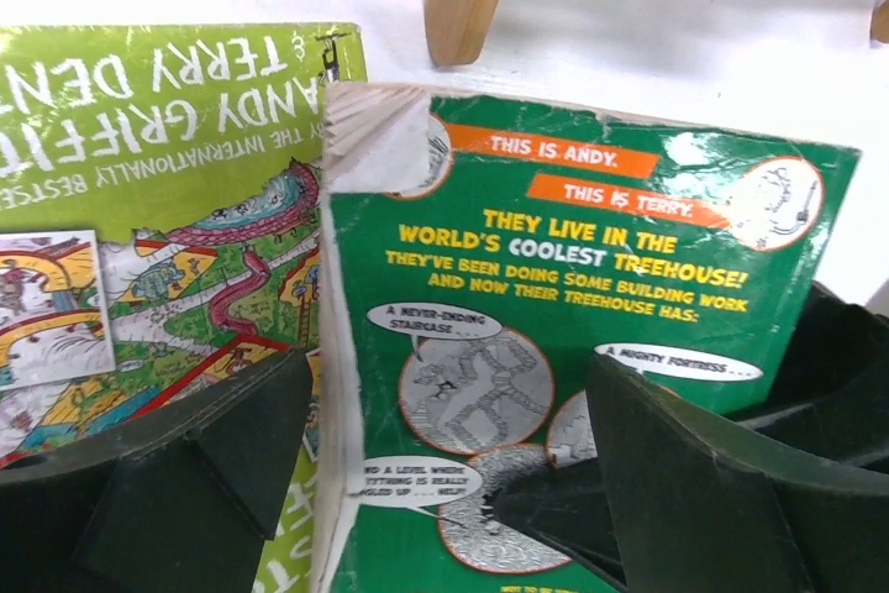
### Sideways move to line up with the lime book at x=117, y=185, please. (Unit: cm) Roughly is fine. Positive means right.
-8

